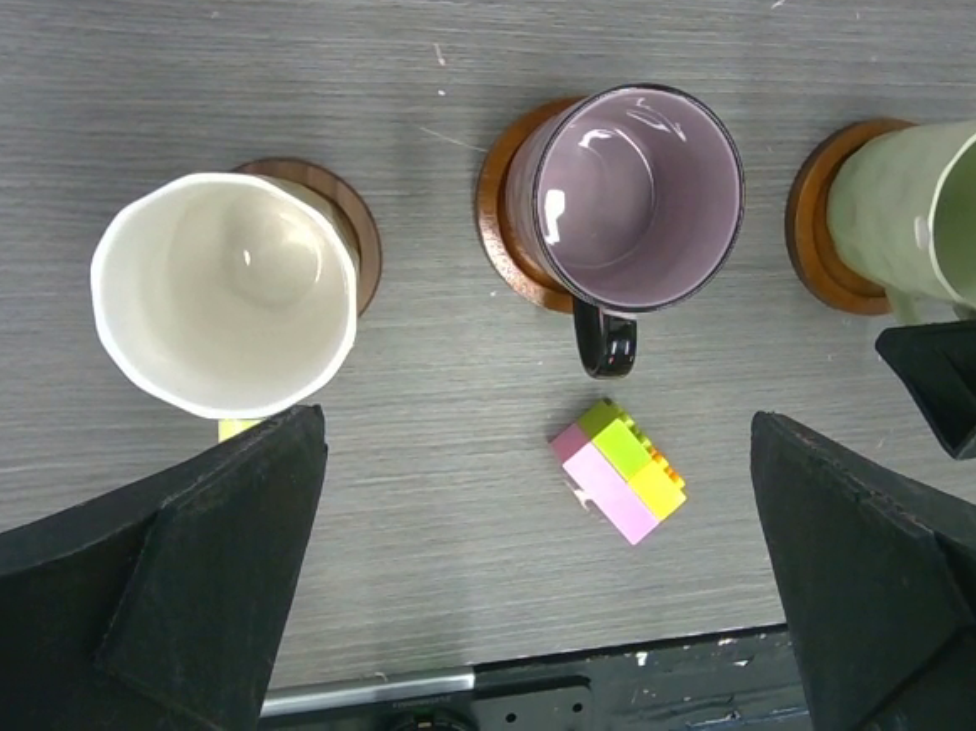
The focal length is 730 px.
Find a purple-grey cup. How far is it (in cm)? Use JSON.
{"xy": [624, 200], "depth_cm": 37.4}
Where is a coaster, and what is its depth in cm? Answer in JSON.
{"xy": [351, 202], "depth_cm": 34.7}
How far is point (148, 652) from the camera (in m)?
0.084
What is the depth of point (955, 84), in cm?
41.0
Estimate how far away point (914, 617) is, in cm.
8.2
